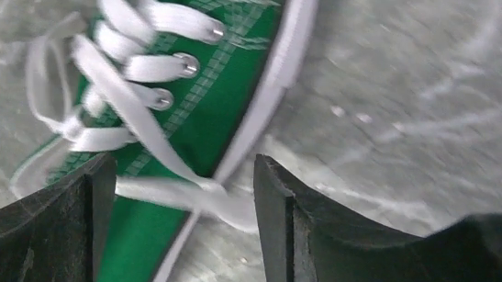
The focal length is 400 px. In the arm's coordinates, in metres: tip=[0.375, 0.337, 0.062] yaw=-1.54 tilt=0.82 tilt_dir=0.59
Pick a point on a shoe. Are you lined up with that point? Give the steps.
Shoe: at (187, 53)
Where the gripper would land if lowered straight down: (211, 149)
Offset right in the image ~ -0.005 m
Offset up in the image ~ 0.040 m
Image right, in the arm's axes = (cos(yaw), sin(yaw)) = (cos(-1.54), sin(-1.54)) = (0.031, -1.000)
Image up, in the arm's axes = (-sin(yaw), cos(yaw)) = (1.000, 0.031)
Move = offset right * image right + offset up * image up = -0.005 * (0.031, -1.000) + 0.040 * (1.000, 0.031) = (0.040, 0.006) m
Goal = tip + move = (0.375, 0.337) + (0.040, 0.006) = (0.415, 0.343) m
Distance to move = sqrt(0.040**2 + 0.006**2) = 0.040 m
Lined up (within 0.02 m)? 0.040 >= 0.02, so no
